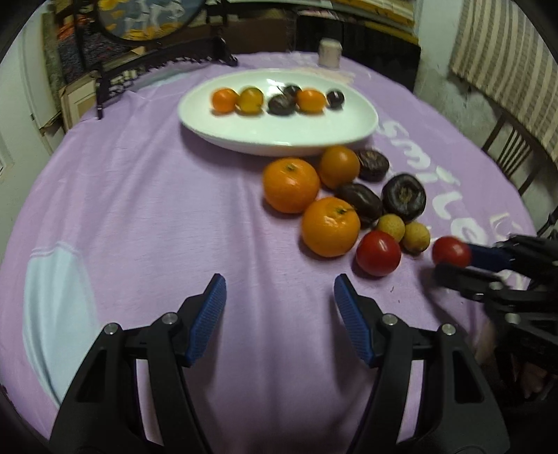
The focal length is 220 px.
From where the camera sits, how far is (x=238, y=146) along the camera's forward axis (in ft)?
0.578

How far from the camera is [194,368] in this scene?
9.3 cm

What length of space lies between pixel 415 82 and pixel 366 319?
6.170ft

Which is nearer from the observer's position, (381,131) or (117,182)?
(117,182)

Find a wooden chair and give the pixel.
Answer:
[513, 154]

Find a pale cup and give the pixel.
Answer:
[330, 52]

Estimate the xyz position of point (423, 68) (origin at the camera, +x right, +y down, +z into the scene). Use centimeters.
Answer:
(110.6, -117.2, 104.0)

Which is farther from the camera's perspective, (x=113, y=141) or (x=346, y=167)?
(x=113, y=141)

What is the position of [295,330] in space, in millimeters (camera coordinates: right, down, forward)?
(9, 64, 114)

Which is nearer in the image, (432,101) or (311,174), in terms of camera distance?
(311,174)

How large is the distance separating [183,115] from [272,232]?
0.169 metres

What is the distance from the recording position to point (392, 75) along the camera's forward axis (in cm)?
119.3

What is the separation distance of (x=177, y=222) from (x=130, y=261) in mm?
49

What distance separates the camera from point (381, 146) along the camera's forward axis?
0.244 meters

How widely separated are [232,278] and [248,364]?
0.182 ft

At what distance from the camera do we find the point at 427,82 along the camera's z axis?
1077 millimetres

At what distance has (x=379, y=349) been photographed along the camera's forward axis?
0.200ft

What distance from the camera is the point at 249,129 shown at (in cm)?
23.3

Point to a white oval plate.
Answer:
[279,140]

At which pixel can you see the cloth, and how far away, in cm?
[140, 210], 15.7 cm

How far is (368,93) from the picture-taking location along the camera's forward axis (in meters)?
0.362
